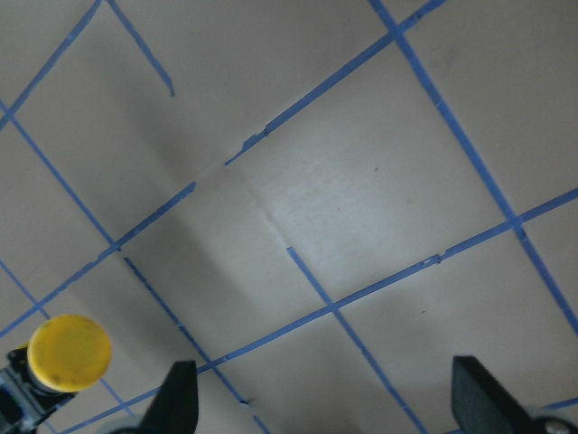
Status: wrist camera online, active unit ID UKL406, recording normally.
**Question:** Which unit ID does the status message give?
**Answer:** The active unit ID is UKL406.

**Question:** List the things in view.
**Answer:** Blue lines, greyish surface, round yellow object, dark gripper fingers

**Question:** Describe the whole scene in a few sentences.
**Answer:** The camera looks at a plain, pale greyish surface marked with a grid of blue lines, some of them broken by gaps. A round yellow object sits at the lower left beside something dark. Dark gripper fingers poke in along the bottom edge.

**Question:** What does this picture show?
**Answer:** It shows a greyish surface crossed by blue lines, with a round yellow object at the lower left and dark gripper fingers at the bottom.

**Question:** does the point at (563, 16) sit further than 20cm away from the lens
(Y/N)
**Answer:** Y

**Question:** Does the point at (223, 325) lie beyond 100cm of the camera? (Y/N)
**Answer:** N

